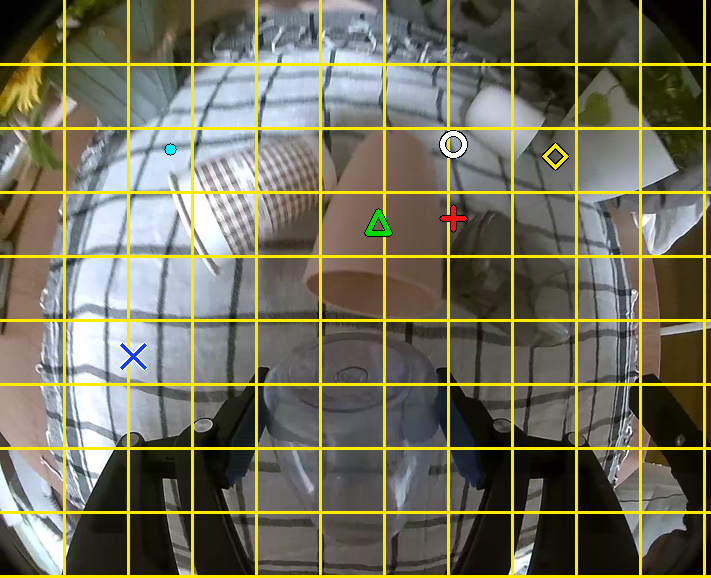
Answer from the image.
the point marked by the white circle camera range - 218 mm
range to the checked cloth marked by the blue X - 157 mm
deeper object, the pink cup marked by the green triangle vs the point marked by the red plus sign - The point marked by the red plus sign
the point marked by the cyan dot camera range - 185 mm
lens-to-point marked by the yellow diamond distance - 239 mm
